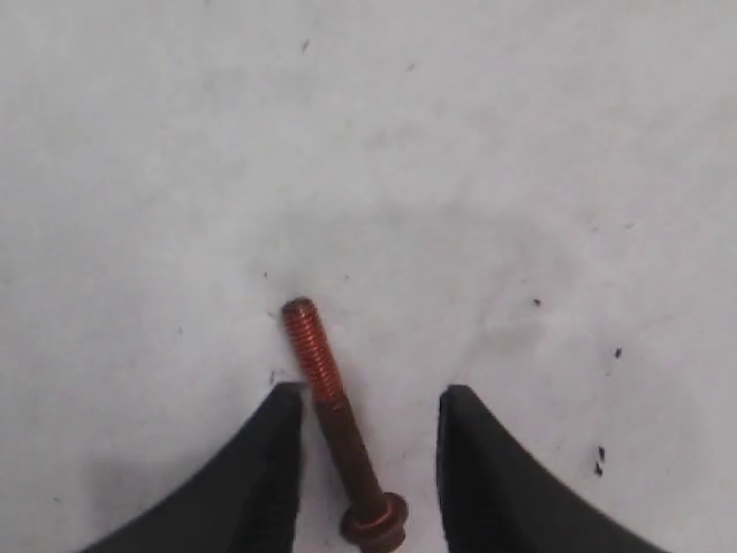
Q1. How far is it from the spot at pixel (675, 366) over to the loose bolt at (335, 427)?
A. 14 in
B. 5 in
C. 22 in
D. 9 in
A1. B

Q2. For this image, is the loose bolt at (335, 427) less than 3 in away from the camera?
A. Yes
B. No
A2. B

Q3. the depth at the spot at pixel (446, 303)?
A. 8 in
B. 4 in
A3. A

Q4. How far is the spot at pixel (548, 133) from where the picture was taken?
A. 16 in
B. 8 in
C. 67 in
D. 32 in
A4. B

